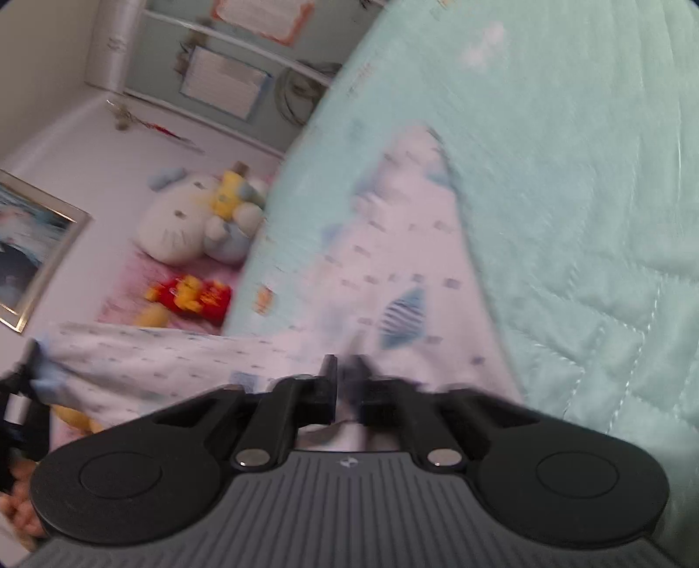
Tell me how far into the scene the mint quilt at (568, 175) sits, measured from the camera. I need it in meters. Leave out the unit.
0.091
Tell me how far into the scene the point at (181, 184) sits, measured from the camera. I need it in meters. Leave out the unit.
1.271
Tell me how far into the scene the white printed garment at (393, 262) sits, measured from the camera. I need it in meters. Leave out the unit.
0.161
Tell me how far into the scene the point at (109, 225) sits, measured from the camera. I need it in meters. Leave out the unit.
1.345
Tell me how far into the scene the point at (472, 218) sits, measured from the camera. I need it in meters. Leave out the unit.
0.133
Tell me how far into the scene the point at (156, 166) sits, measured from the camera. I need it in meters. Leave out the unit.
1.699
